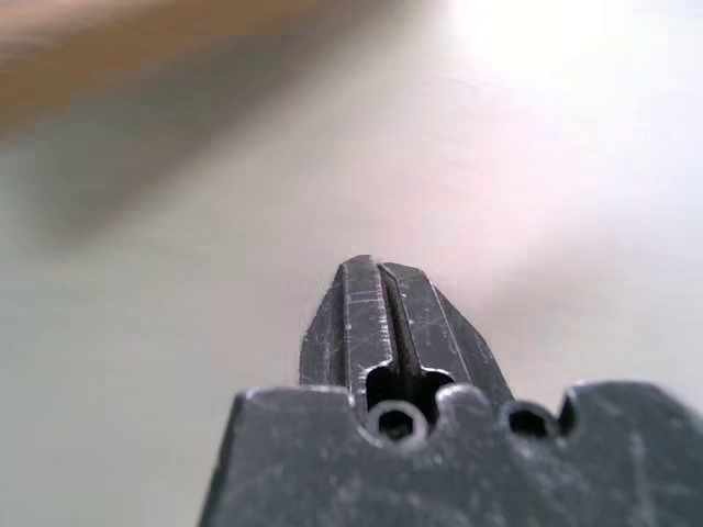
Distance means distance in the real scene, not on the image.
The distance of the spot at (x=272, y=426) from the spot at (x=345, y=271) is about 1.5 inches.
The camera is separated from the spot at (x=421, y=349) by 2.5 inches.
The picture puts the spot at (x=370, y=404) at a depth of 2.5 inches.
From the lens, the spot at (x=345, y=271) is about 3.2 inches away.
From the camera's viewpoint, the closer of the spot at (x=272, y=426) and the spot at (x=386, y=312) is the spot at (x=272, y=426).
